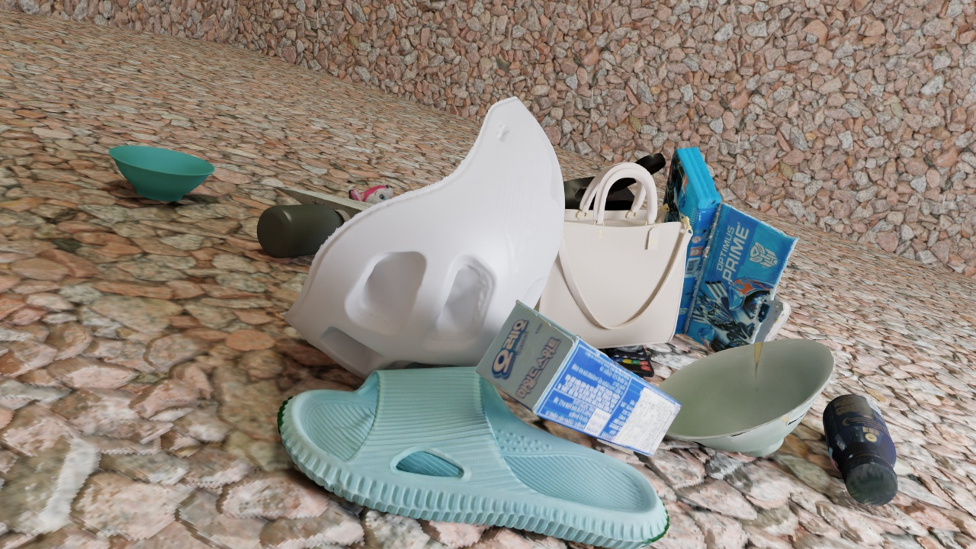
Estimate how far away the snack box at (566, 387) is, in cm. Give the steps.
Opposite edges: (494, 337), (661, 440)
True size ≈ 14.4 cm
Size in pixels = √((661 − 494)² + (440 − 337)²) = 196 px
Focal length ≈ 700 px
Distance = focal length × true size ÷ size in pixels = 700 × 14.4 ÷ 196 = 51.4 cm
